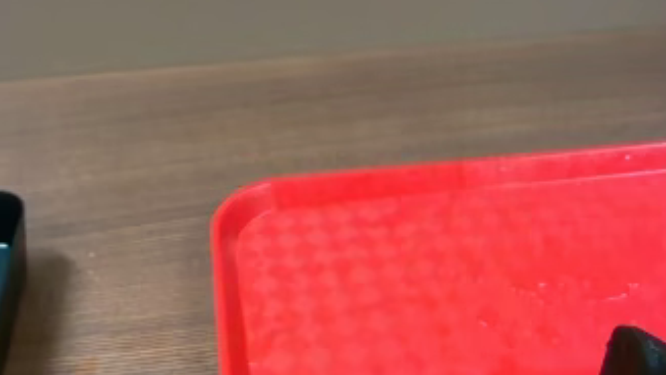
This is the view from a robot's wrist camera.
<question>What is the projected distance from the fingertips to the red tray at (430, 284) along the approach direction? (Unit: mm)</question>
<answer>Around 209 mm.</answer>
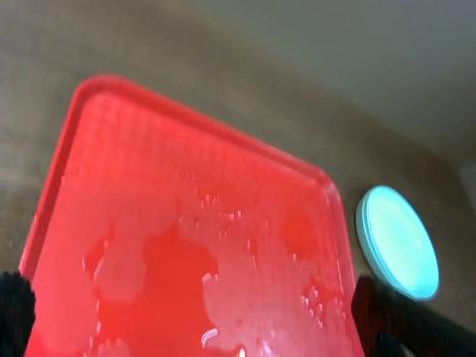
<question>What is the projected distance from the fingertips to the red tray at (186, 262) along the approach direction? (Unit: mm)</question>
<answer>Around 185 mm.</answer>
